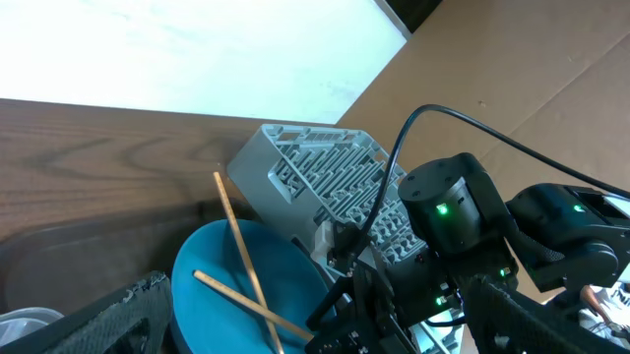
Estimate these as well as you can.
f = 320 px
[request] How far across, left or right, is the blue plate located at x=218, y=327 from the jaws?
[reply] 0.103m to the left or so.
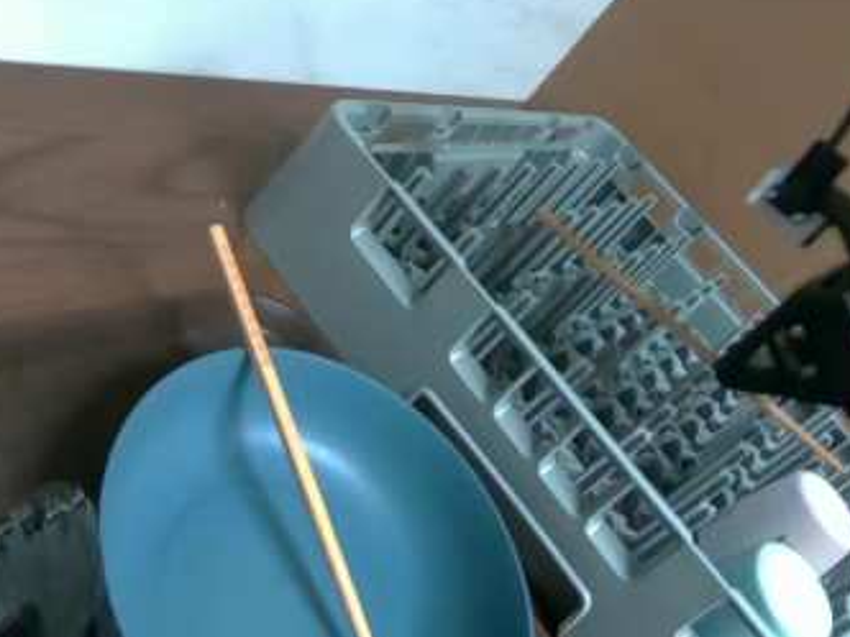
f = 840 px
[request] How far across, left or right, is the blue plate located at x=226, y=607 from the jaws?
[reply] 0.104m to the left or so.
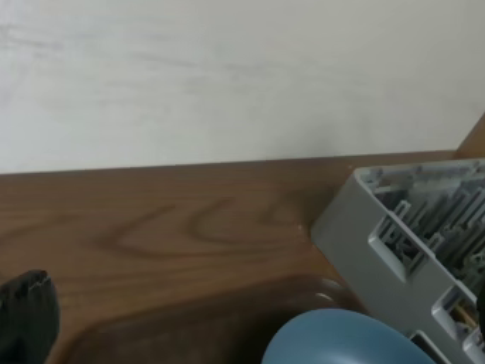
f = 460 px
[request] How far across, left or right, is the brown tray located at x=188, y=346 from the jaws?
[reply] 0.067m to the left or so.
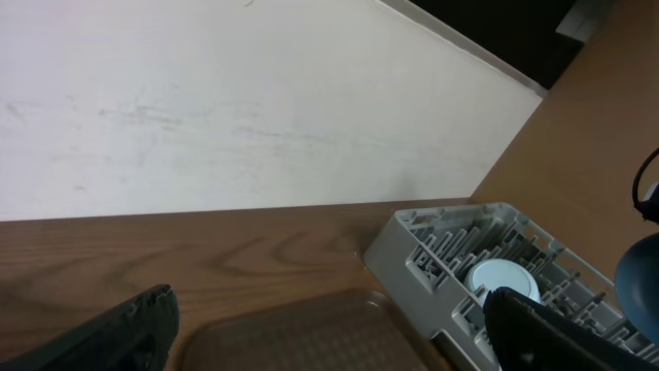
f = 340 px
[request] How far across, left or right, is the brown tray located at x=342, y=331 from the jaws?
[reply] 0.013m to the right or so.
